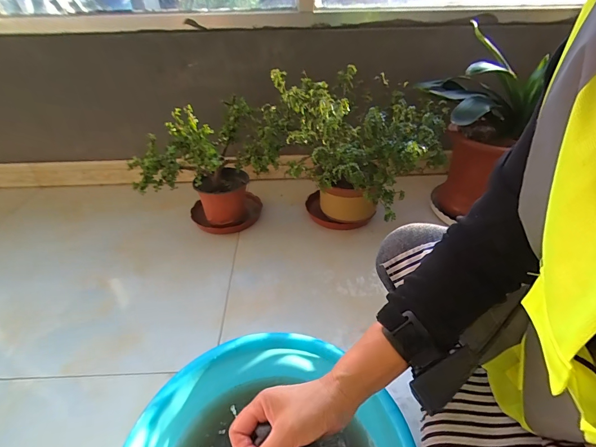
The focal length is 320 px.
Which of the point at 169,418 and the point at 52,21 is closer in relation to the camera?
the point at 169,418

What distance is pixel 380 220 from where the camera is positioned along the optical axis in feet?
3.33

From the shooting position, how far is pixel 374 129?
0.68 metres

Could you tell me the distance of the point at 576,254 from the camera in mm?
190

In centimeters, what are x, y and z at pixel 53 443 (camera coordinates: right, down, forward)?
(-40.0, 36.2, 53.0)

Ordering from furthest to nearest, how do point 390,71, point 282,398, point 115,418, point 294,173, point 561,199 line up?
1. point 390,71
2. point 294,173
3. point 115,418
4. point 282,398
5. point 561,199

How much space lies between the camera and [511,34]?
106.7 centimetres

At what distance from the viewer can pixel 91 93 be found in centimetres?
111.6

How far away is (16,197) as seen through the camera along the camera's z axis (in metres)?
1.30

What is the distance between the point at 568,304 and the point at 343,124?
64.2cm

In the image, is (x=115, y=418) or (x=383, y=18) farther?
(x=383, y=18)

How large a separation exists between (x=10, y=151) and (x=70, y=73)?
17.28 inches

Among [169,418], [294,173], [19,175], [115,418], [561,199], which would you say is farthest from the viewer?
[19,175]

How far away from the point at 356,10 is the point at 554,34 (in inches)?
26.30

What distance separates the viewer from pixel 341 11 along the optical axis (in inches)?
42.88

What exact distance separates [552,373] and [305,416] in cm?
19.5

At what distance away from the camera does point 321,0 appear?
997mm

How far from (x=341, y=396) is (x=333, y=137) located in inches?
21.83

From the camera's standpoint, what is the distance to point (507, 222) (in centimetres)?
29.6

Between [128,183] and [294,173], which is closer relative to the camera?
[294,173]

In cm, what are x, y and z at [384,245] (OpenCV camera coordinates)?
(12.1, 3.0, 45.3)

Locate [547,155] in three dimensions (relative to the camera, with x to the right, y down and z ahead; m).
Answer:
(0.173, -0.047, 0.224)

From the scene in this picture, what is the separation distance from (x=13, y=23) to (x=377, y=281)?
1.52 meters
